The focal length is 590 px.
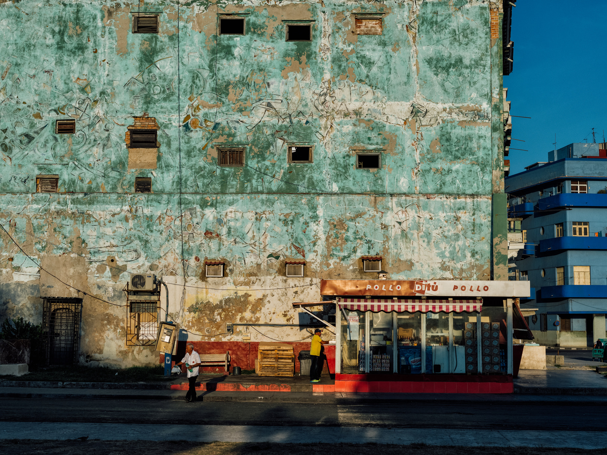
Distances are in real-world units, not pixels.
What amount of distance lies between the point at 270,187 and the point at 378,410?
1249 centimetres

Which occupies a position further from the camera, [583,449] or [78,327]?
[78,327]

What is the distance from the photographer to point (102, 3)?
2683 cm

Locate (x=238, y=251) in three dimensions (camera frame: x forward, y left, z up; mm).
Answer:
(25764, 2811, -1044)

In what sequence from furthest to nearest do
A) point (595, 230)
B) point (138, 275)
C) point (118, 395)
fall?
point (595, 230) → point (138, 275) → point (118, 395)

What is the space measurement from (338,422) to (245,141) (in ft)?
49.7

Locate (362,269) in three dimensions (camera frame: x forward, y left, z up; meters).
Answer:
(25.69, -2.55, -1.82)

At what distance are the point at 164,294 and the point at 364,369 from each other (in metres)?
9.47

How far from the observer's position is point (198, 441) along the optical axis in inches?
462

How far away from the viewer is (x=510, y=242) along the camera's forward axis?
31.8 meters

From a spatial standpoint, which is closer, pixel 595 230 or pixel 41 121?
pixel 41 121

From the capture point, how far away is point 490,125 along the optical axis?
26.5 meters

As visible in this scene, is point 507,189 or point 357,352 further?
point 507,189

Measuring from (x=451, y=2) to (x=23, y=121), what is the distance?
65.8 ft

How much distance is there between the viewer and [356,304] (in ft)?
70.3

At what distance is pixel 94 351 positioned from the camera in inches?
997

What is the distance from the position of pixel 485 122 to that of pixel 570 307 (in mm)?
40278

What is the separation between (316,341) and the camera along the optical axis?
21894mm

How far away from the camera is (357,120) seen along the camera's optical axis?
1040 inches

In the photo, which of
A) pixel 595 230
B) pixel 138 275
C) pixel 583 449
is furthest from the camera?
pixel 595 230

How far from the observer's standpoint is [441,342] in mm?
21486

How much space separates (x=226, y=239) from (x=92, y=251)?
584 cm

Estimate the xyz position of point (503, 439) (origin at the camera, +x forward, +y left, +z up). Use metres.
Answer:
(12.38, -4.18, -4.42)
